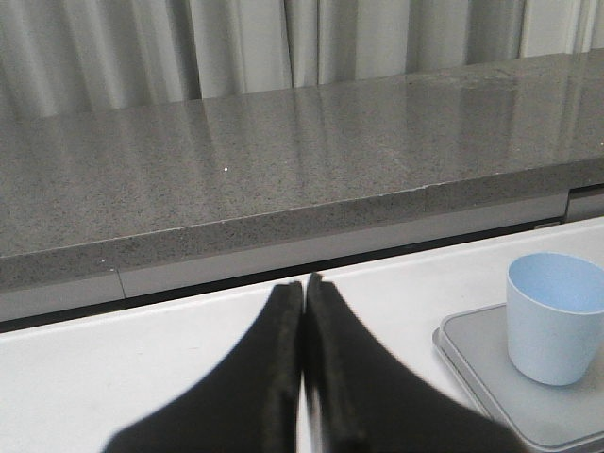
I'm trying to figure out if the spot at 149,260 or the spot at 447,26 is closer to the camera. Which?

the spot at 149,260

Give the depth of the spot at 279,361 relative to the camera.

~80 millimeters

What's the distance to the spot at 155,195 from the camera position?

~599 millimeters

Going by depth from the camera, is the spot at 395,73 the nearer one relative to the spot at 364,190? Return a boolean.

false

How far does the camera sit from the spot at 30,326?

~539 millimeters

Any idea how far the spot at 279,361 is from the spot at 364,190?

~493 millimeters

